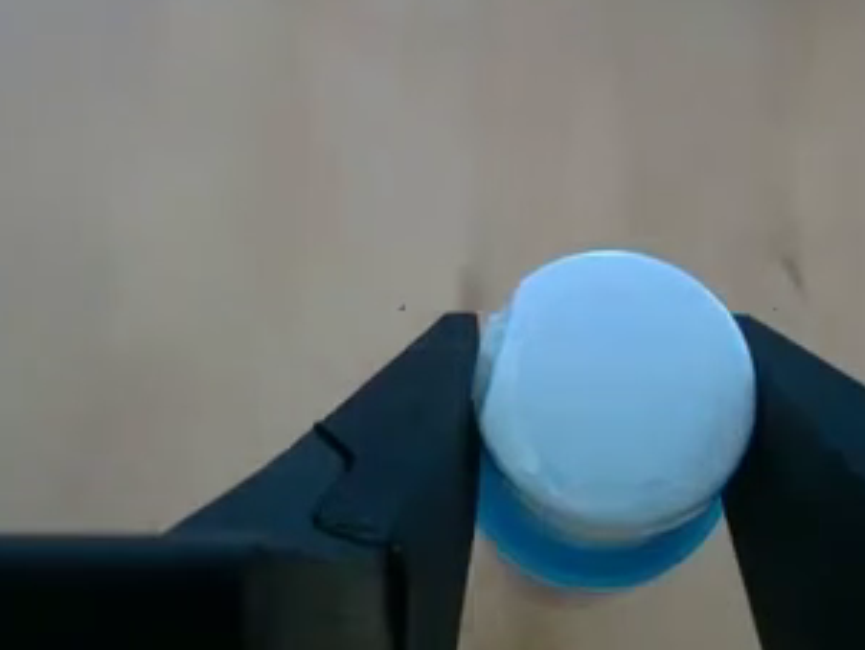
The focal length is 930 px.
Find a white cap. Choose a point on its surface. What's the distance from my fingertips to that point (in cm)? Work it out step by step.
Where the fingertips would meet: at (592, 356), depth ≈ 11.0 cm
White cap: at (613, 389), depth ≈ 8.7 cm
Ahead = object depth − fingertip depth = 8.7 − 11.0 = -2.3 cm
Right of the fingertips ≈ 0.0 cm
Down from the fingertips ≈ -0.1 cm
Total distance = √(ahead² + right² + down²) = √((-2.3)² + 0.0² + (-0.1)²) = 2.3 cm
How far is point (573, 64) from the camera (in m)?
0.278
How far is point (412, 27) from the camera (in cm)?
28.3
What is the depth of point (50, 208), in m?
0.257
